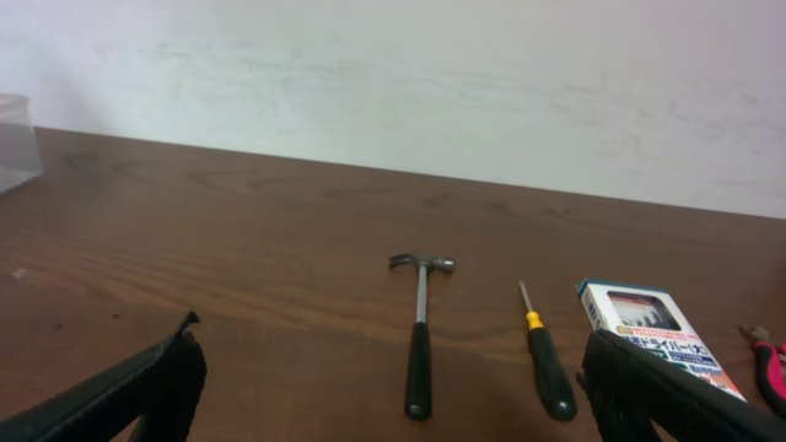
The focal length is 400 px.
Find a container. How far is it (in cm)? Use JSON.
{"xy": [20, 158], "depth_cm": 49.1}
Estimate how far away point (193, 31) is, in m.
0.550
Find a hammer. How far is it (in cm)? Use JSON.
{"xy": [430, 263], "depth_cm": 40.9}
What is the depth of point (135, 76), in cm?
59.6
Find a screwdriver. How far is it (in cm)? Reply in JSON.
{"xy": [555, 391], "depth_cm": 27.9}
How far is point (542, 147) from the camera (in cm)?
57.0
